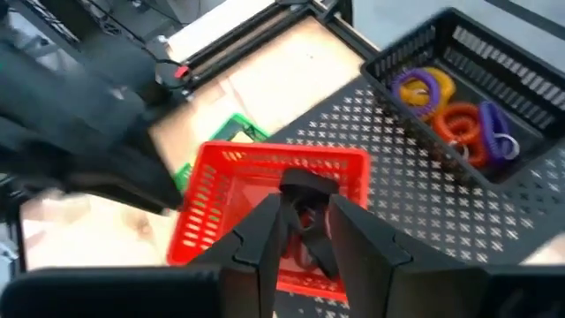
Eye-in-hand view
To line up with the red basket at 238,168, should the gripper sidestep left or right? left
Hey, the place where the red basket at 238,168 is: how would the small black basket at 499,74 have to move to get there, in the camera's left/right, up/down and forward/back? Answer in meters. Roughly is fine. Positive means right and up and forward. -0.25, -0.09, +0.02
